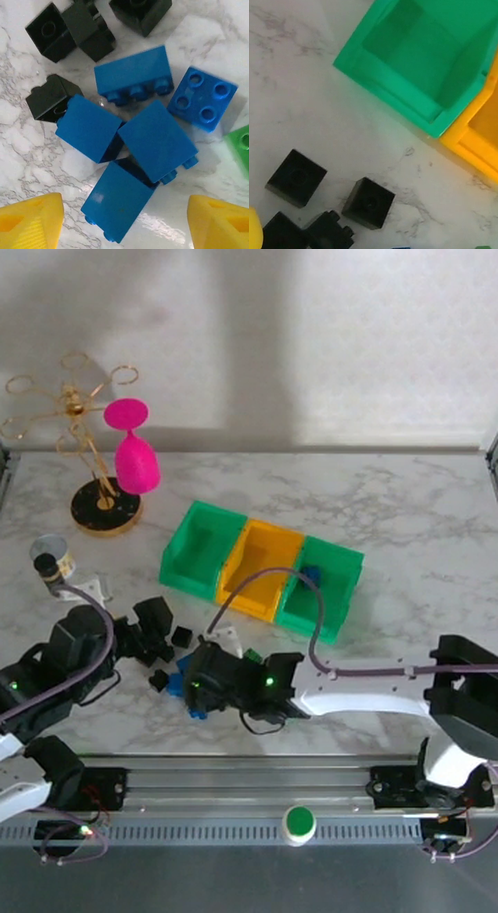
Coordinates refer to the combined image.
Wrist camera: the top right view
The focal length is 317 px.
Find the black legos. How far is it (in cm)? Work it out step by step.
Position in the image: (296, 176)
Edge pixels: (283, 198), (309, 159)
Span in pixels = sqrt((309 - 283)^2 + (198 - 159)^2) = 47 px
Physical span ≈ 3.4 cm
Depth = focal length * physical span / span in pixels = 317 * 3.4 / 47 = 22.9 cm
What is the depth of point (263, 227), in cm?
21.2
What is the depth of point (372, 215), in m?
0.256
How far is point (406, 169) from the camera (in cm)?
31.1
